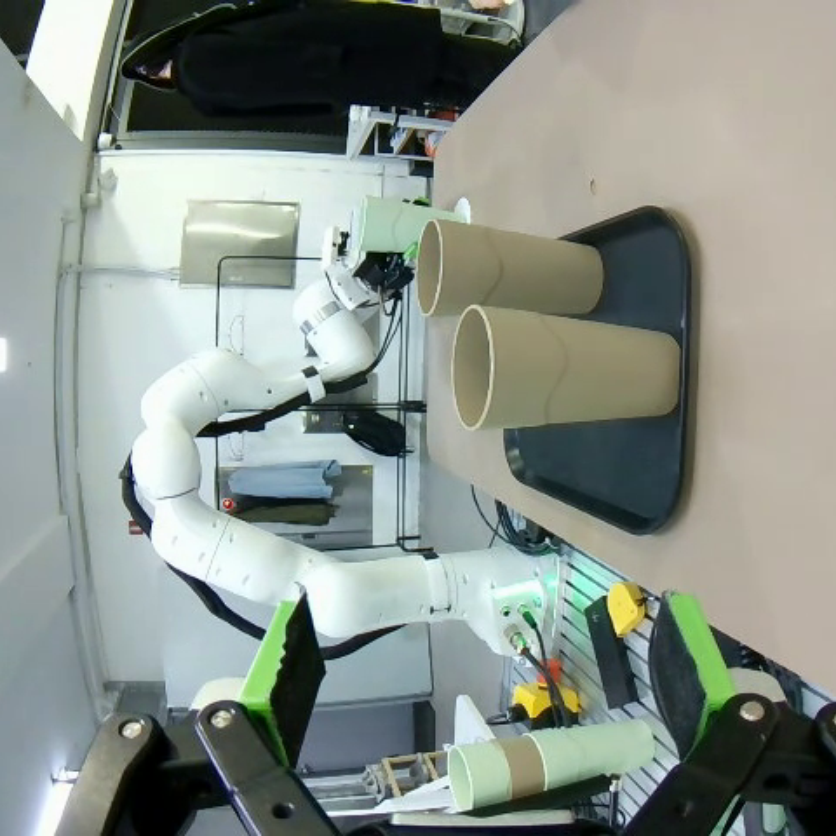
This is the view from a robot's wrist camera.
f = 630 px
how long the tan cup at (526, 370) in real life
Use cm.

16.8cm.

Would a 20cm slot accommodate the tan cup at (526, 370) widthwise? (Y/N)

Y.

